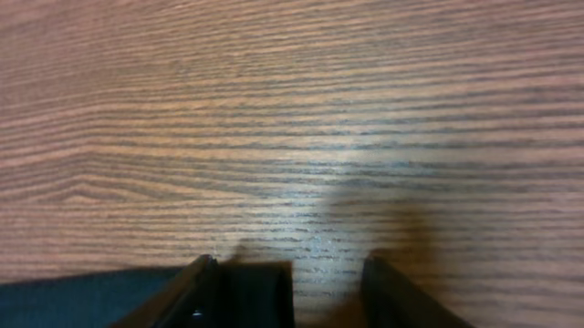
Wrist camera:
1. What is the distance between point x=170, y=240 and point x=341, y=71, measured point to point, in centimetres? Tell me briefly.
Between point x=170, y=240 and point x=341, y=71, the distance is 9.6 cm.
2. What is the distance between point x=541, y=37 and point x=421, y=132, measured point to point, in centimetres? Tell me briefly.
Between point x=541, y=37 and point x=421, y=132, the distance is 5.1 cm.
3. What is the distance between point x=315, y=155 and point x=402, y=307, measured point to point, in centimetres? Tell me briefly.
Between point x=315, y=155 and point x=402, y=307, the distance is 6.0 cm.
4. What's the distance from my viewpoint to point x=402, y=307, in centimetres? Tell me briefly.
Looking through the camera, point x=402, y=307 is about 6.3 cm away.
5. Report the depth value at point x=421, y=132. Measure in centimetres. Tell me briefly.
Seen from the camera, point x=421, y=132 lies at a depth of 10.3 cm.
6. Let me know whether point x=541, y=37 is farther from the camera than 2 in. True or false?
true
